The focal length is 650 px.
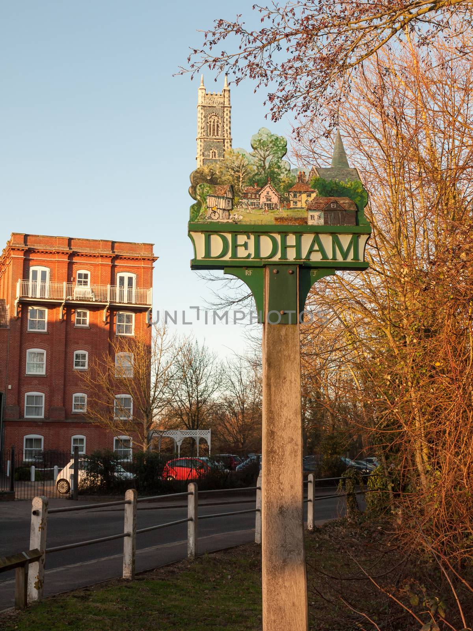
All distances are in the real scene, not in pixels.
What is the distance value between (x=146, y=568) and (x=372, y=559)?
3032mm

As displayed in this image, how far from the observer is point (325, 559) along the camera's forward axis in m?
10.5

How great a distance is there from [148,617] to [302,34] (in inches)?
233

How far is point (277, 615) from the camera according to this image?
3.74 meters

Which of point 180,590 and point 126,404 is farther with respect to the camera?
point 126,404

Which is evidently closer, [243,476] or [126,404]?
[243,476]

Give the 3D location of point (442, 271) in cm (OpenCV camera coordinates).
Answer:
(208, -44, 655)

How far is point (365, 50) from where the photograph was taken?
6.62m

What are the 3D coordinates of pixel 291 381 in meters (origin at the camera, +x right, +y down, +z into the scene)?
(0.34, 0.40, 3.94)

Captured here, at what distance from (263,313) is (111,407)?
3234 centimetres

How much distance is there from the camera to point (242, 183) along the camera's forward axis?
4.39 m

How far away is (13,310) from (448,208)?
34691mm

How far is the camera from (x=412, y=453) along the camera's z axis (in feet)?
32.2

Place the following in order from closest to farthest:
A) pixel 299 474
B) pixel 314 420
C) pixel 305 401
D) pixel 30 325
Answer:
1. pixel 299 474
2. pixel 305 401
3. pixel 314 420
4. pixel 30 325

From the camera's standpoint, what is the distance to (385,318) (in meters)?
11.7

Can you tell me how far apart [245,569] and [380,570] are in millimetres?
2296

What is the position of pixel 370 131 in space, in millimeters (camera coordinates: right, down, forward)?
(2653, -3637, 12844)

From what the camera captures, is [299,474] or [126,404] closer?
[299,474]

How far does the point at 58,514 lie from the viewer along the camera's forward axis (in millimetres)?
16922

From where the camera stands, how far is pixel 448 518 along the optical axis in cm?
601

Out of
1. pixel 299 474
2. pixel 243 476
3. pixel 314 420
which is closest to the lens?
pixel 299 474

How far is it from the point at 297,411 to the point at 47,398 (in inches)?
1440

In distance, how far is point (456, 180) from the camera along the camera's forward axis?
7.04 meters
